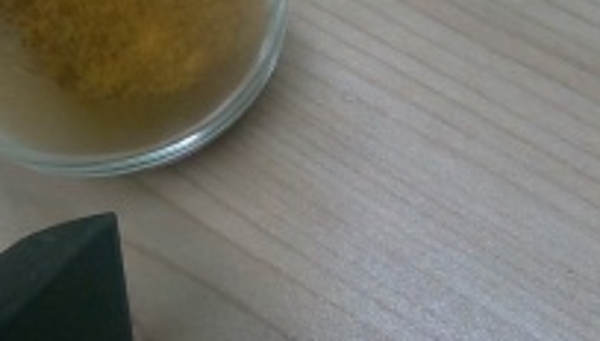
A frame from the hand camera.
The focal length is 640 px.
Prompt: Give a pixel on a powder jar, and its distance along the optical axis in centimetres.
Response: (66, 4), 10.4 centimeters

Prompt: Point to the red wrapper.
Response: not found

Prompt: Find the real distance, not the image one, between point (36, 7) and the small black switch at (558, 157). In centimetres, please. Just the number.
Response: not visible

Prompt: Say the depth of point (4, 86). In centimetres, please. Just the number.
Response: 11.3

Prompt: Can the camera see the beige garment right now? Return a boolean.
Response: false

